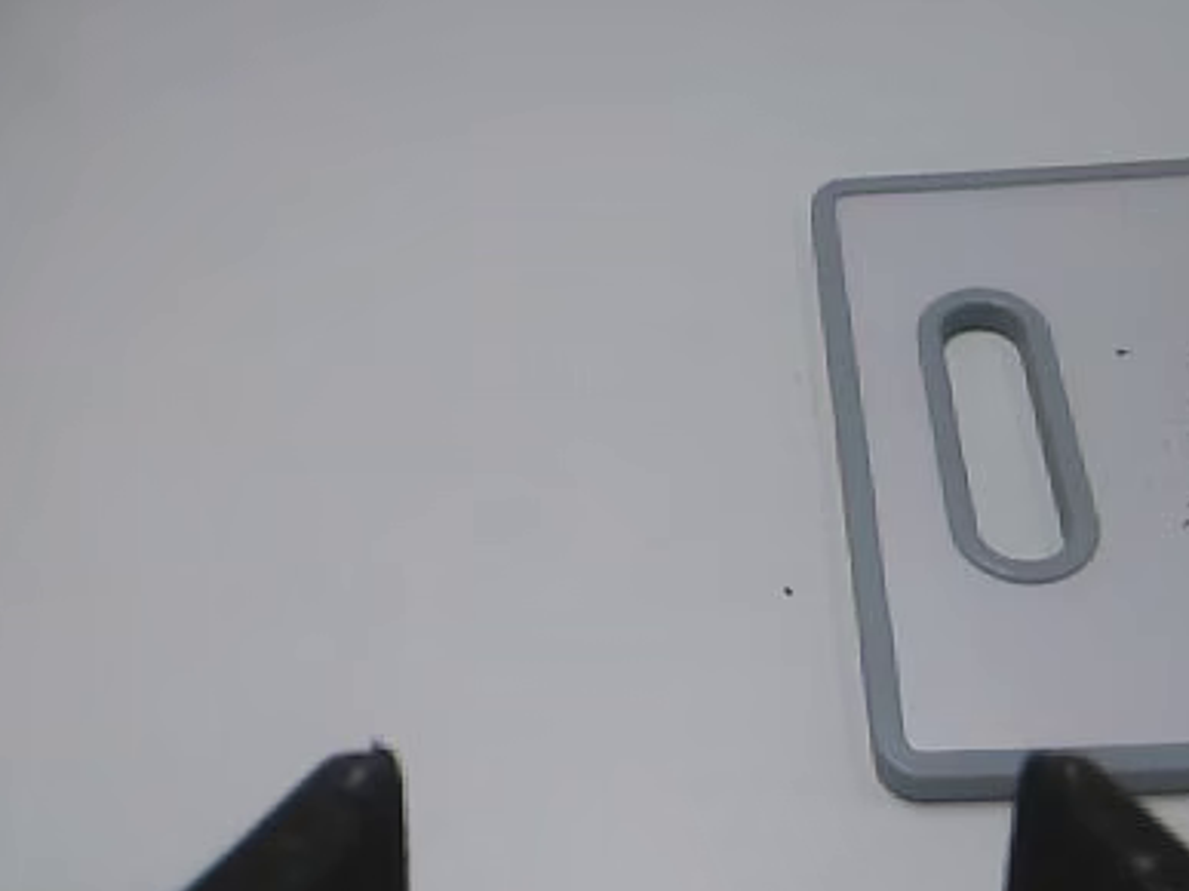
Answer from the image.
If the camera turned away from the handle by mistake, from which edge of the view would the handle leave, right or left? right
If a crop mistakenly cut the handle out of the photo, which half was removed, right or left? right
